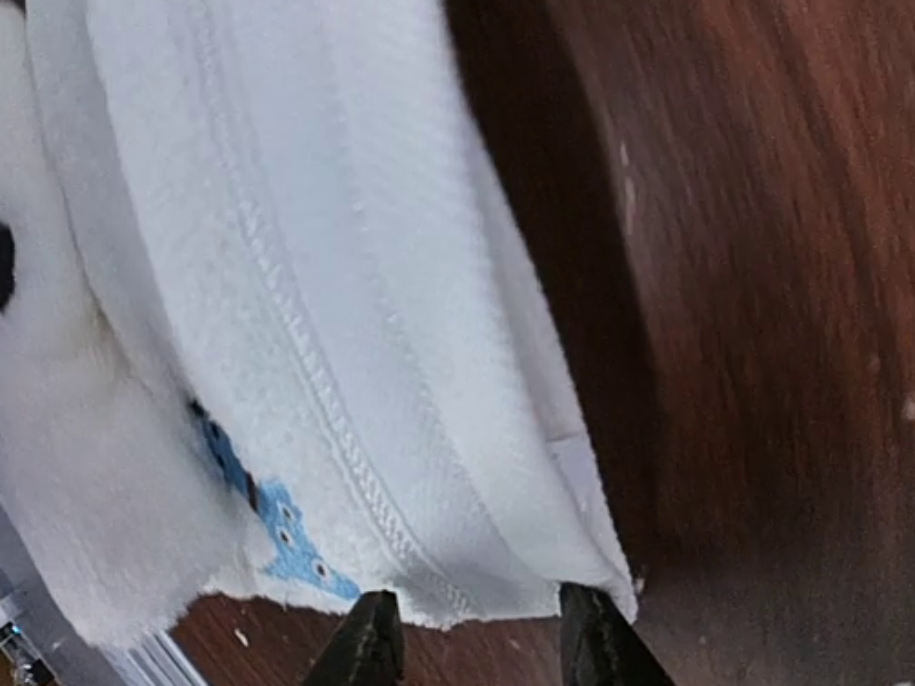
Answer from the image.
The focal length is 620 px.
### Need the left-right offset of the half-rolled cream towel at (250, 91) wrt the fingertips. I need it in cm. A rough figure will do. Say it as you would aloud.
Left: three centimetres.

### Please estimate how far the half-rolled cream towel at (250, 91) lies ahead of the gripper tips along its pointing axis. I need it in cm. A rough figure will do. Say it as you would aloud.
Two centimetres.

